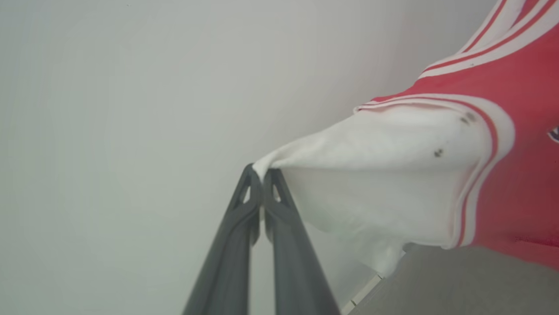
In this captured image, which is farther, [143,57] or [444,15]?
[444,15]

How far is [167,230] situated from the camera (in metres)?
0.396

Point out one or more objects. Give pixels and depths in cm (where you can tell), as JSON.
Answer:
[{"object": "pale wall", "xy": [80, 105], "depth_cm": 32.4}, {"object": "garment", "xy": [529, 179]}]

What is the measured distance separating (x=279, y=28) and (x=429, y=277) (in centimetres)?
44.8

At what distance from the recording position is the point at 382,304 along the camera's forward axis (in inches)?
15.66

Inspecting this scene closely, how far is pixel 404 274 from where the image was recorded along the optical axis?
41.0 centimetres

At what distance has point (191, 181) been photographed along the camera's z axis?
38.2 centimetres

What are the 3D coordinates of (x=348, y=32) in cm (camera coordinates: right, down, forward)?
(10.8, -19.5, 37.5)

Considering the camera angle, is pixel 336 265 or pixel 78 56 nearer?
pixel 78 56

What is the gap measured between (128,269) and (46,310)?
0.159 metres

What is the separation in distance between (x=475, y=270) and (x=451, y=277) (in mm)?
33

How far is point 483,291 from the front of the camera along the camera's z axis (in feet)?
1.072

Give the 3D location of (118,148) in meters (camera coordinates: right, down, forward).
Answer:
(-0.234, -0.014, 0.347)

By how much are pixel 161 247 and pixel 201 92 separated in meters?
0.264

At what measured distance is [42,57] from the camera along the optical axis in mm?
299

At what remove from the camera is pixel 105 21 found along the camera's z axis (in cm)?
30.7

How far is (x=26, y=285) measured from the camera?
0.366 metres

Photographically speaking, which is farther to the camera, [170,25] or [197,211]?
[197,211]
